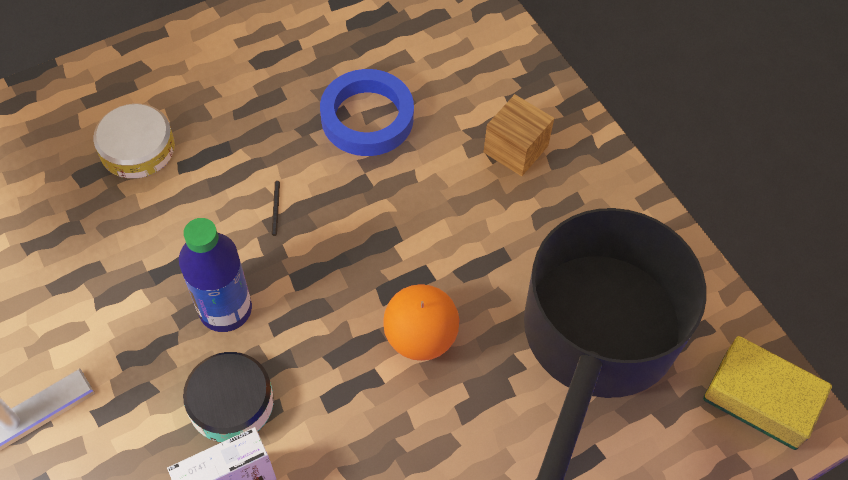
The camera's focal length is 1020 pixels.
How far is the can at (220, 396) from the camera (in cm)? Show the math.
Physical size ~ 8.3 cm
Opposite edges: (185, 408), (269, 382)
Size in the image = sqrt((269 - 185)**2 + (408 - 382)**2) = 88 px
Distance from the camera = focal length * physical size / size in the image = 1020 * 8.3 / 88 = 96.2 cm
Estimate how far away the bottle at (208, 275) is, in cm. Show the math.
Physical size ~ 5.4 cm
Opposite edges: (186, 283), (241, 265)
Size in the image = sqrt((241 - 186)**2 + (283 - 265)**2) = 58 px
Distance from the camera = focal length * physical size / size in the image = 1020 * 5.4 / 58 = 95.0 cm
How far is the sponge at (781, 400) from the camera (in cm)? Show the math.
Physical size ~ 10.3 cm
Opposite edges: (719, 368), (817, 419)
Size in the image = sqrt((817 - 719)**2 + (419 - 368)**2) = 110 px
Distance from the camera = focal length * physical size / size in the image = 1020 * 10.3 / 110 = 95.5 cm
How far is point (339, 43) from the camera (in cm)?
126.1
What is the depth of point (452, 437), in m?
1.012
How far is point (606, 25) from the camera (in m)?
2.247
